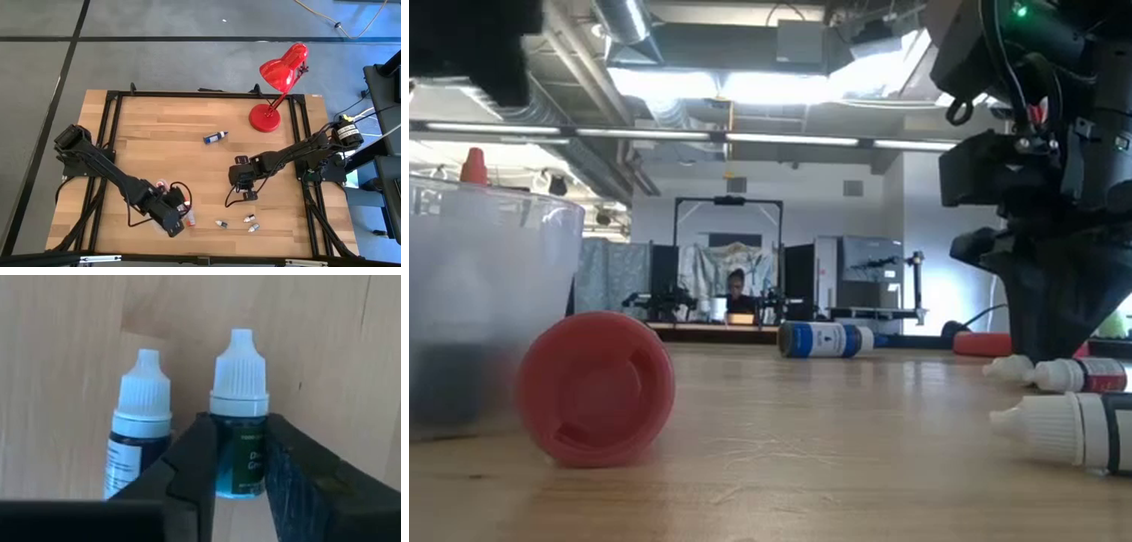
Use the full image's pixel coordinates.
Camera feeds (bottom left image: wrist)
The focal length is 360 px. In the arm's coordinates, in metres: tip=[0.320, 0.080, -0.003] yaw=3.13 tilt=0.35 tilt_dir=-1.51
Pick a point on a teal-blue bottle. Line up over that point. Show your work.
Teal-blue bottle: at (239, 430)
Where the gripper would land: (236, 442)
Offset right in the image ≈ 0.000 m
Offset up in the image ≈ 0.005 m
Image right, in the arm's axes = (cos(yaw), sin(yaw)) = (cos(3.13), sin(3.13)) = (-1.000, 0.012)
Image up, in the arm's axes = (-sin(yaw), cos(yaw)) = (-0.012, -1.000)
Move = offset right × image right + offset up × image up = 0.000 × (-1.000, 0.012) + 0.005 × (-0.012, -1.000) = (0.000, -0.005) m
Goal = tip + move = (0.320, 0.080) + (0.000, -0.005) = (0.320, 0.075) m
Length of the move = √(0.000² + (-0.005)²) = 0.005 m
Already lined up (within 0.02 m)? 0.005 < 0.02, so yes
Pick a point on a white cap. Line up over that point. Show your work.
White cap: at (138, 430)
Where the gripper would land: (236, 442)
Offset right in the image ≈ -0.028 m
Offset up in the image ≈ 0.005 m
Image right, in the arm's axes = (cos(yaw), sin(yaw)) = (cos(3.13), sin(3.13)) = (-1.000, 0.012)
Image up, in the arm's axes = (-sin(yaw), cos(yaw)) = (-0.012, -1.000)
Move = offset right × image right + offset up × image up = -0.028 × (-1.000, 0.012) + 0.005 × (-0.012, -1.000) = (0.028, -0.005) m
Goal = tip + move = (0.320, 0.080) + (0.028, -0.005) = (0.348, 0.075) m
Length of the move = √(0.028² + (-0.005)²) = 0.028 m
Already lined up (within 0.02 m)? 0.028 ≥ 0.02, so no
